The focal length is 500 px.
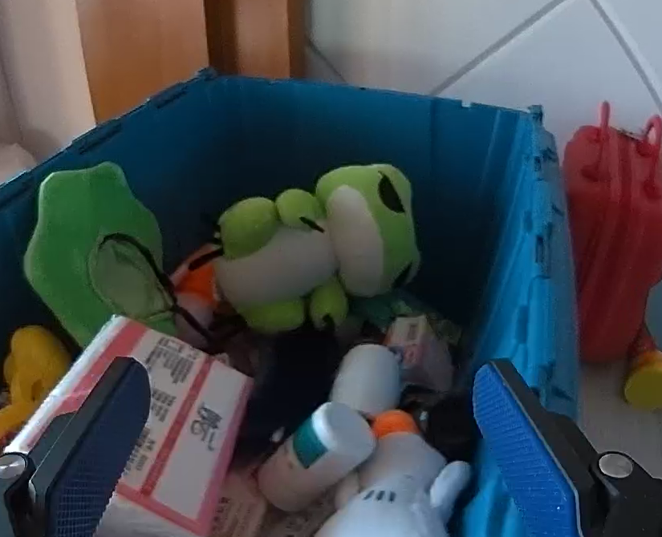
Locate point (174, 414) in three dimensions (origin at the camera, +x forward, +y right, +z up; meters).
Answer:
(0.207, -0.069, -0.066)

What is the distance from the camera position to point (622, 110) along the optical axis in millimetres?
627

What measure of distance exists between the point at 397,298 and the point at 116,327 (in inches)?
12.74

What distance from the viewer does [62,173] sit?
0.345 metres

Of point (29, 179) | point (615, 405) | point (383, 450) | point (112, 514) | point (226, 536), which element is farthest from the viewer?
point (615, 405)

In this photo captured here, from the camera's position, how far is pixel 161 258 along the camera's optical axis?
47.8 centimetres

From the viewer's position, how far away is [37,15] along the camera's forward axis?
97.8cm

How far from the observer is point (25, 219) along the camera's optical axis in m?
0.335

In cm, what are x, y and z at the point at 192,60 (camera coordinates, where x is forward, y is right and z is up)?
(69.5, -21.2, 31.9)

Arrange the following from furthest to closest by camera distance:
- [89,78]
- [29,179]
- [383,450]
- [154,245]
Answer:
1. [89,78]
2. [154,245]
3. [29,179]
4. [383,450]

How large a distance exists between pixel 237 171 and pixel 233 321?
8.55 inches

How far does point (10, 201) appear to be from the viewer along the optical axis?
1.061ft

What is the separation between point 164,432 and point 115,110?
78.3 centimetres

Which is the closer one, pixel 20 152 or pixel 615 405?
pixel 615 405

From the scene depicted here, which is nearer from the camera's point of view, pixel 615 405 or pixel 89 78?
pixel 615 405

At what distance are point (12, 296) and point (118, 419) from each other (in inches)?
12.39

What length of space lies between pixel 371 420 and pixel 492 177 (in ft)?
1.156

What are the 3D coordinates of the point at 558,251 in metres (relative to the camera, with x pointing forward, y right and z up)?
(0.272, 0.134, 0.008)

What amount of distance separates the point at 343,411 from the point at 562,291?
0.130m

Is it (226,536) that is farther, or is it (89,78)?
(89,78)

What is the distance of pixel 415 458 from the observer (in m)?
0.226

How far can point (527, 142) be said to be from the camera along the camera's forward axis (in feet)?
1.353

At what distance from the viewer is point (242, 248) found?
43.8 centimetres
